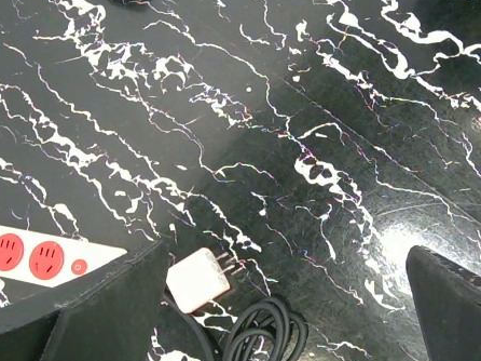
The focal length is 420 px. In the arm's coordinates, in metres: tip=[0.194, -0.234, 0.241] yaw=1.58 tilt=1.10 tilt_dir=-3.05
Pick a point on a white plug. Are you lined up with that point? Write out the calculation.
White plug: pixel (196, 281)
Going straight down, the gripper lands at: (331, 280)
Offset right in the picture: about -0.114 m
Offset up in the picture: about -0.003 m
Picture right, in the arm's axes = (cos(yaw), sin(yaw)) = (cos(1.58), sin(1.58)) = (-0.009, 1.000)
Picture up, in the arm's axes = (-sin(yaw), cos(yaw)) = (-1.000, -0.009)
Move = offset right * picture right + offset up * picture up = -0.114 * (-0.009, 1.000) + (-0.003) * (-1.000, -0.009) = (0.004, -0.114) m
Target = tip + move = (0.194, -0.234) + (0.004, -0.114) = (0.198, -0.348) m
Distance to move = sqrt(0.004^2 + (-0.114)^2) = 0.114 m
Lined up (within 0.02 m)? 0.114 >= 0.02, so no
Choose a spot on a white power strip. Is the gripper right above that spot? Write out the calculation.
White power strip: pixel (24, 255)
Going straight down, the gripper lands at: (331, 280)
Offset right in the picture: about -0.286 m
Offset up in the picture: about 0.020 m
Picture right, in the arm's axes = (cos(yaw), sin(yaw)) = (cos(1.58), sin(1.58)) = (-0.009, 1.000)
Picture up, in the arm's axes = (-sin(yaw), cos(yaw)) = (-1.000, -0.009)
Move = offset right * picture right + offset up * picture up = -0.286 * (-0.009, 1.000) + 0.020 * (-1.000, -0.009) = (-0.017, -0.286) m
Target = tip + move = (0.194, -0.234) + (-0.017, -0.286) = (0.177, -0.520) m
Distance to move = sqrt((-0.017)^2 + (-0.286)^2) = 0.287 m
Lined up (within 0.02 m)? 0.287 >= 0.02, so no
